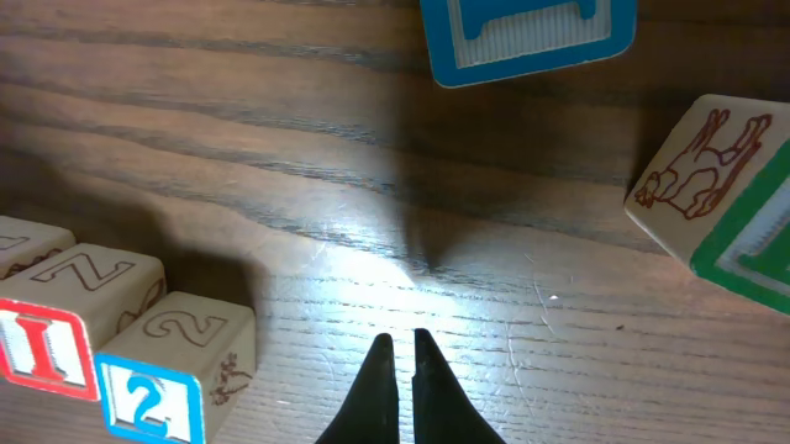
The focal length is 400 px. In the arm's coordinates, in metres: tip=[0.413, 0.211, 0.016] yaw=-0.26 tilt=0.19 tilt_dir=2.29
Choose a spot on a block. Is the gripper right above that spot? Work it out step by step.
Block: at (80, 295)
Going straight down, the gripper lands at: (404, 313)
Error right in the image ≈ -0.082 m
Error up in the image ≈ 0.011 m
Image right, in the arm's axes = (cos(yaw), sin(yaw)) = (cos(-0.26), sin(-0.26)) = (0.966, -0.257)
Image up, in the arm's axes = (-sin(yaw), cos(yaw)) = (0.257, 0.966)
Move = error right · image right + error up · image up = -0.082 · (0.966, -0.257) + 0.011 · (0.257, 0.966) = (-0.076, 0.032) m
Goal = tip + move = (0.413, 0.211) + (-0.076, 0.032) = (0.337, 0.243) m
Length of the move = √((-0.076)² + 0.032²) = 0.082 m
Lined up (within 0.02 m)? 0.082 ≥ 0.02, so no
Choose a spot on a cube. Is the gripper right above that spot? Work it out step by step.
Cube: at (709, 199)
Going straight down, the gripper lands at: (404, 313)
Error right in the image ≈ 0.057 m
Error up in the image ≈ 0.044 m
Image right, in the arm's axes = (cos(yaw), sin(yaw)) = (cos(-0.26), sin(-0.26)) = (0.966, -0.257)
Image up, in the arm's axes = (-sin(yaw), cos(yaw)) = (0.257, 0.966)
Move = error right · image right + error up · image up = 0.057 · (0.966, -0.257) + 0.044 · (0.257, 0.966) = (0.066, 0.028) m
Goal = tip + move = (0.413, 0.211) + (0.066, 0.028) = (0.479, 0.239) m
Length of the move = √(0.066² + 0.028²) = 0.072 m
Lined up (within 0.02 m)? 0.072 ≥ 0.02, so no
